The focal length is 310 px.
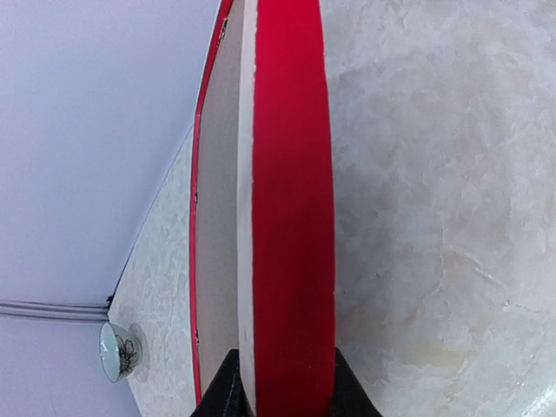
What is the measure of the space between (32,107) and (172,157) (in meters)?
0.287

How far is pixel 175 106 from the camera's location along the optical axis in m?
0.509

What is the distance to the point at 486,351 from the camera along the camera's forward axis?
0.580 ft

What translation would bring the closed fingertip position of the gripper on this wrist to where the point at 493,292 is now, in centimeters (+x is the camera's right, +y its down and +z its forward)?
(15.9, 1.1, 9.0)

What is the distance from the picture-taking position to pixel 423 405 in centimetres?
19.7

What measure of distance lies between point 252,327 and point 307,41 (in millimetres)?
75

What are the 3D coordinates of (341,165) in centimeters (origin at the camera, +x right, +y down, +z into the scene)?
(6.2, -4.3, 29.7)

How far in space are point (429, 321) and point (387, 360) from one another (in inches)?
1.96

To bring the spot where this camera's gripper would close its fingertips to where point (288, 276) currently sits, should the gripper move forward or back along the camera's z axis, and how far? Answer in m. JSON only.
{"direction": "back", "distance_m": 0.028}

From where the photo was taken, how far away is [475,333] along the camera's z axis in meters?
0.186

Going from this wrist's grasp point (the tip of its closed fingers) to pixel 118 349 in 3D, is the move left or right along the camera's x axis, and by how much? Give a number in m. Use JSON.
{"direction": "left", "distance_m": 0.280}

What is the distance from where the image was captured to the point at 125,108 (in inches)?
17.99

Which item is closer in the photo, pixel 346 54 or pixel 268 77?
pixel 268 77

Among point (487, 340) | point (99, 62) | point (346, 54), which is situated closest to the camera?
point (487, 340)

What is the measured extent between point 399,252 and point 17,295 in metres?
0.788

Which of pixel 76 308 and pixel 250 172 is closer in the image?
pixel 250 172

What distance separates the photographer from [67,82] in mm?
372

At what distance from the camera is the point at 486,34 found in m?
0.210

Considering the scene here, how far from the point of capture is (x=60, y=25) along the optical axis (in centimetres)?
31.4

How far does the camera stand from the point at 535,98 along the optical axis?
17.9cm

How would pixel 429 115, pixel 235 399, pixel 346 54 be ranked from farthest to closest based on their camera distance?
pixel 346 54, pixel 429 115, pixel 235 399

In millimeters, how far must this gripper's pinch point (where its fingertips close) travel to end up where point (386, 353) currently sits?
179

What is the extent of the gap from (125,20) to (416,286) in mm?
513

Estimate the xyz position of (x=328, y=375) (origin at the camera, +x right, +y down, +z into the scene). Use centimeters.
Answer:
(1.2, 4.0, 6.5)

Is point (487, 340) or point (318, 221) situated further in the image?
point (487, 340)

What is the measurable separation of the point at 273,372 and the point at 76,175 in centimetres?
55.7

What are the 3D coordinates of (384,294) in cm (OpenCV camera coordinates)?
(9.0, 7.2, 24.4)
